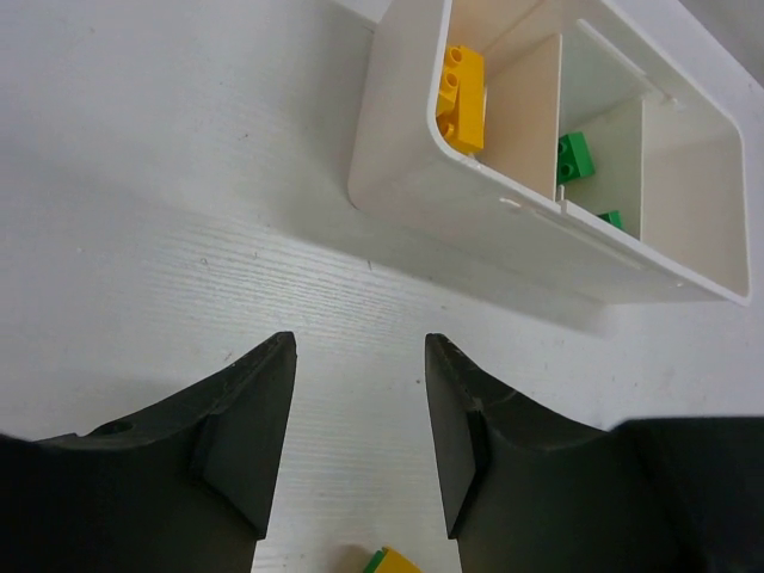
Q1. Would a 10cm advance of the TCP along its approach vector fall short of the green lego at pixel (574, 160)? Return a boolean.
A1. true

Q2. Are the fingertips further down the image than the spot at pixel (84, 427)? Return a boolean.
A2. false

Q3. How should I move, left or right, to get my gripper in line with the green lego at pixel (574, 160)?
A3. right

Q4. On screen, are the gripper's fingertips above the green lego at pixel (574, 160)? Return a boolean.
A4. false

